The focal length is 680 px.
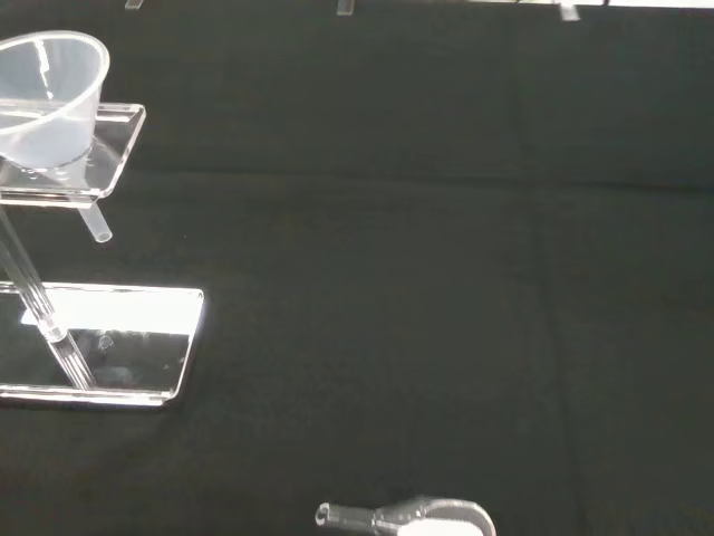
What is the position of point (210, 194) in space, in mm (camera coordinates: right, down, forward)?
(-135, -67, 613)

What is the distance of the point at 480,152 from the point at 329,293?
22.5cm

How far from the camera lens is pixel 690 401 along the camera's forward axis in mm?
477

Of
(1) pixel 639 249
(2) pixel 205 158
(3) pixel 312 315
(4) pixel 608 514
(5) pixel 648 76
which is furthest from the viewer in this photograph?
(5) pixel 648 76

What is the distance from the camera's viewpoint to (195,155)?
25.55 inches

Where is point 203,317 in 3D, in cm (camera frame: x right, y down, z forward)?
(-11.9, 3.7, 52.0)

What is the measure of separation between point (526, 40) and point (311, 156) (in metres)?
0.317

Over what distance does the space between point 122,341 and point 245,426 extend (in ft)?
0.391

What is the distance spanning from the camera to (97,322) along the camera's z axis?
51.4 cm

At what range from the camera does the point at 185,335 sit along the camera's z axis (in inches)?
19.96

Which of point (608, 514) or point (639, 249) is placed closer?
point (608, 514)

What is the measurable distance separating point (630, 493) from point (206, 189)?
41.8 centimetres

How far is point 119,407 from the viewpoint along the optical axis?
469mm

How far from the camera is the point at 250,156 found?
0.649m

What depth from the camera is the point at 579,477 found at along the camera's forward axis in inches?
17.31

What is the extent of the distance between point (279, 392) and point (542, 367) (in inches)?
7.47

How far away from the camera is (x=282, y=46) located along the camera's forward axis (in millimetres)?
777

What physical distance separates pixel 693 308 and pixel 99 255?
47.4 centimetres

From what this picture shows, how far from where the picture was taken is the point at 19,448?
44.9 cm

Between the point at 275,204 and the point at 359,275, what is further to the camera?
the point at 275,204

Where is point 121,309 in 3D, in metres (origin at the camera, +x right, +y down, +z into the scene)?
(-0.183, 0.031, 0.523)

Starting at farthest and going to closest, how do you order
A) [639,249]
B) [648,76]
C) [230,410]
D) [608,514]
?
1. [648,76]
2. [639,249]
3. [230,410]
4. [608,514]

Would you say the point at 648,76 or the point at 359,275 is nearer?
the point at 359,275
